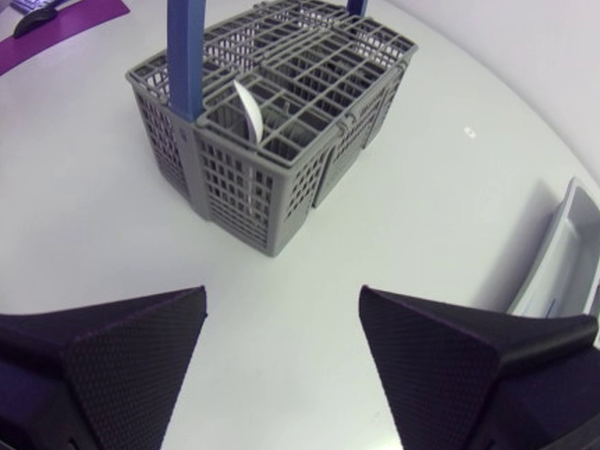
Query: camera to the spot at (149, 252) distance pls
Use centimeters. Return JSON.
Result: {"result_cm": 25}
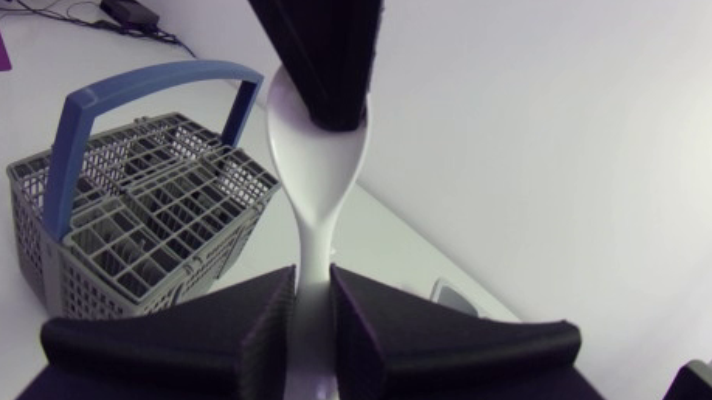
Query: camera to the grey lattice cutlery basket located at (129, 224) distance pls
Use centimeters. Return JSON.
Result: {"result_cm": 20}
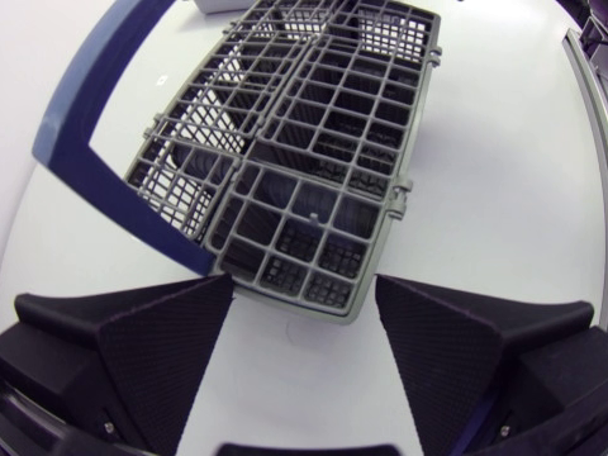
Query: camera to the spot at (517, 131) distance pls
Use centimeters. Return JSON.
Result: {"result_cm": 24}
